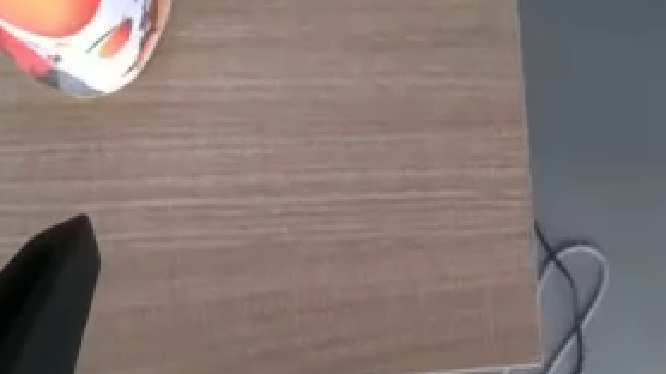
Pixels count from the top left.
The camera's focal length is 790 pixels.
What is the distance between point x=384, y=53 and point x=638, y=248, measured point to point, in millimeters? approx. 947 mm
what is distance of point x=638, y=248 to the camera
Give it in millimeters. approx. 1184 mm
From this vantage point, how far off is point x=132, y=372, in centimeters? approx. 31.6 cm
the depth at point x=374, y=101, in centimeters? approx. 35.4 cm
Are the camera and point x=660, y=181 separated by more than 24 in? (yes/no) yes
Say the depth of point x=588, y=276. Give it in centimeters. approx. 117.2 cm
